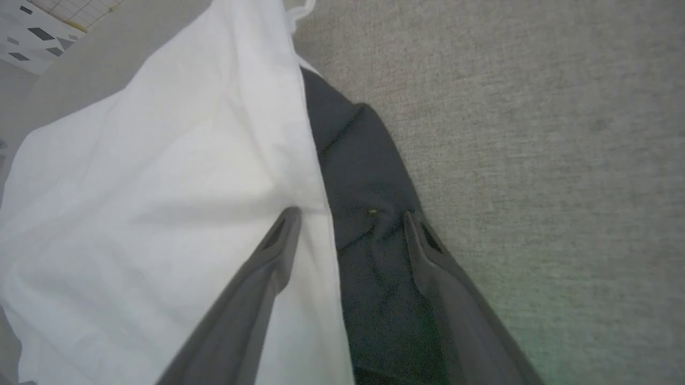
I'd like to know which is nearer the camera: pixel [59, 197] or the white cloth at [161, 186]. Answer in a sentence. Pixel [59, 197] and the white cloth at [161, 186] differ in depth, and the closer of them is the white cloth at [161, 186].
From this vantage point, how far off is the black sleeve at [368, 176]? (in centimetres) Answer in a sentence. From the lens, the black sleeve at [368, 176] is about 10.5 centimetres away.
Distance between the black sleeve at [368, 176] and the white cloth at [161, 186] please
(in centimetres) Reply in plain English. Straight-line distance, the black sleeve at [368, 176] to the white cloth at [161, 186]: 11.8 centimetres.
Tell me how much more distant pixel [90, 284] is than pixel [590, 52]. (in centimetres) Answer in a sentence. Taking pixel [590, 52] as the reference, pixel [90, 284] is farther away by 7.1 centimetres.
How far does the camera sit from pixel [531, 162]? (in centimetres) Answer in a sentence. Relative to the camera, pixel [531, 162] sits at a depth of 8.5 centimetres.
